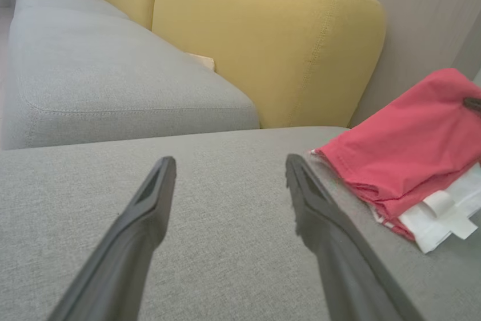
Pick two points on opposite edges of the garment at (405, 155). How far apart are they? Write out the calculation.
Physical size ≈ 19.4 cm
Edges: (361, 198), (477, 87)
Apparent size = √((477 - 361)² + (198 - 87)²) = 161 px
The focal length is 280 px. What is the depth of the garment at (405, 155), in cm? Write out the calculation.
Distance = focal length · physical size / apparent size = 280 · 19.4 / 161 = 33.7 cm
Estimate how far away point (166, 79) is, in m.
0.68
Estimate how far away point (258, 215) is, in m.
0.28
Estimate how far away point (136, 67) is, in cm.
69.0
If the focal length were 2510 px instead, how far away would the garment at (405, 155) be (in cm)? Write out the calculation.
Distance = focal length · physical size / apparent size = 2510 · 19.4 / 161 = 302.4 cm
